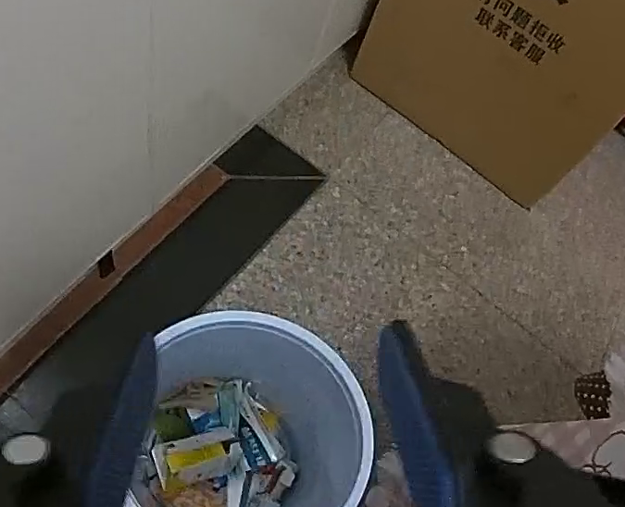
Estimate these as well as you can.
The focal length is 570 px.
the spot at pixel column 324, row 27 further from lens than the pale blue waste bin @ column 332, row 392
Yep.
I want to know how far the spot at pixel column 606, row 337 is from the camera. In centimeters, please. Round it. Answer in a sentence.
In camera coordinates, the spot at pixel column 606, row 337 has a depth of 93 centimeters.
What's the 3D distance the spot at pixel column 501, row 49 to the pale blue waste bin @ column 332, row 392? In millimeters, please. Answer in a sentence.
The vector from the spot at pixel column 501, row 49 to the pale blue waste bin @ column 332, row 392 has a length of 579 millimeters.
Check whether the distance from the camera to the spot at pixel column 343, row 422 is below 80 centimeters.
Yep.
